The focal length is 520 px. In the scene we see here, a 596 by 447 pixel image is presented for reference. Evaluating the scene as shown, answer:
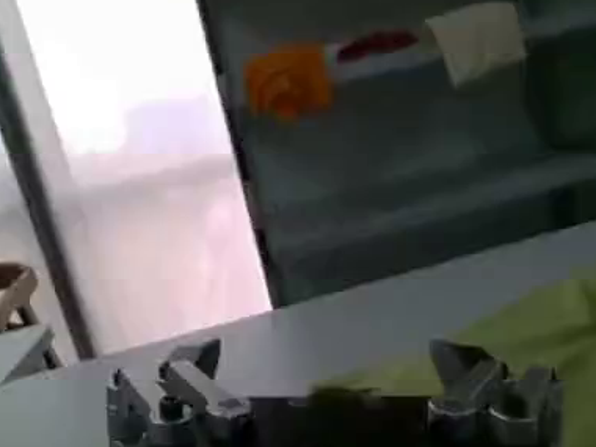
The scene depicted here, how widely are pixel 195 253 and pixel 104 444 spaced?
4.334 ft

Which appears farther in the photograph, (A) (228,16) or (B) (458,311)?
(A) (228,16)

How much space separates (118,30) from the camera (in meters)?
1.60

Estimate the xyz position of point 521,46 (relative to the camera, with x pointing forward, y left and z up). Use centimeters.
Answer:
(117.6, -51.0, 40.4)

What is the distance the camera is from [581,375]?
36.9cm

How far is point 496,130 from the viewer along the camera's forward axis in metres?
1.59

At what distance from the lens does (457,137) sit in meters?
1.58

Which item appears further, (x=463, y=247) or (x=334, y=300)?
(x=463, y=247)

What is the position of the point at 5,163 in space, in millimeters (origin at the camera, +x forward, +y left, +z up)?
(1672, 953, 194)

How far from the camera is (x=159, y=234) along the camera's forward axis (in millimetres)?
1739

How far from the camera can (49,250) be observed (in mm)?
1712

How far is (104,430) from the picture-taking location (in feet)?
1.56

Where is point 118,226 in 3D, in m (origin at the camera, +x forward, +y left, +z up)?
(1.727, 0.601, -0.011)

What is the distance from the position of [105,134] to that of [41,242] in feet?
1.38

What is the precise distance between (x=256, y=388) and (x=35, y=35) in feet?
5.05

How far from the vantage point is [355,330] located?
1.818 feet

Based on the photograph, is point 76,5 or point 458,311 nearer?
point 458,311

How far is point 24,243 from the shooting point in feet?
5.67

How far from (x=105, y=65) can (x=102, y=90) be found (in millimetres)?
78

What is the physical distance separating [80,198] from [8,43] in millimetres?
523

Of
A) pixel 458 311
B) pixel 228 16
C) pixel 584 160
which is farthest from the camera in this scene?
pixel 228 16

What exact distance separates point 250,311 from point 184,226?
372mm

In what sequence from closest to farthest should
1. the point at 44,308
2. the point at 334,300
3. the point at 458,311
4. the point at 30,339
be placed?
the point at 458,311
the point at 334,300
the point at 30,339
the point at 44,308
